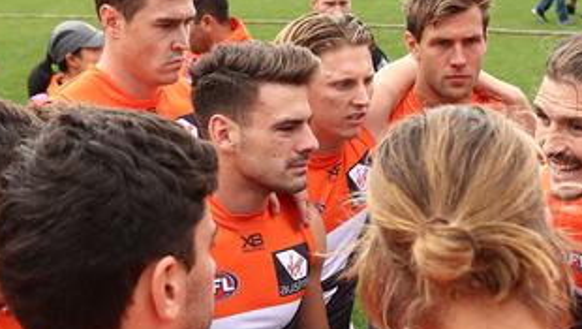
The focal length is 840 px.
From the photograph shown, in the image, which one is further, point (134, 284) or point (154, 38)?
point (154, 38)

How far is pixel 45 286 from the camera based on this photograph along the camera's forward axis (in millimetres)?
1855

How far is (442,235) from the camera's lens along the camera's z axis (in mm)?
1726

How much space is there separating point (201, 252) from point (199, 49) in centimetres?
585

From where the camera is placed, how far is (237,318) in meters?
3.34

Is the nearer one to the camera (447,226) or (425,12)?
(447,226)

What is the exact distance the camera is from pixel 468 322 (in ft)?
5.84

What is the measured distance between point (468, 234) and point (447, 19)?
11.4 feet

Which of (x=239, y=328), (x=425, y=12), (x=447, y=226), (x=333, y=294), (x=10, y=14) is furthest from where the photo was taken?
(x=10, y=14)

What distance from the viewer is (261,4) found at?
18934 mm

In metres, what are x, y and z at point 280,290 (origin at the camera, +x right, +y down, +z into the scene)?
(-0.04, 0.51, 3.43)

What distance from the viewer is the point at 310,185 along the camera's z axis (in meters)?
4.59

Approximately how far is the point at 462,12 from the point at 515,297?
347 cm

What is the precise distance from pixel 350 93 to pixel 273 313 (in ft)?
5.32

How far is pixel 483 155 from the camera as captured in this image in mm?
1816

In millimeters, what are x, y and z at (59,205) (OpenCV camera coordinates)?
(-504, 89, 1866)

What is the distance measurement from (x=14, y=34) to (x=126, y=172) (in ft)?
51.6

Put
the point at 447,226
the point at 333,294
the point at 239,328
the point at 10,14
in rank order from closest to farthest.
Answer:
1. the point at 447,226
2. the point at 239,328
3. the point at 333,294
4. the point at 10,14

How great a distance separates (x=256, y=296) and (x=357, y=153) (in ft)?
5.54

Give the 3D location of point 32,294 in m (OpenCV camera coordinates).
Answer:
(-0.56, 0.28, 1.86)

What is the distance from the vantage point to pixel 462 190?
1786 mm

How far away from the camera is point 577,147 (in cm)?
334
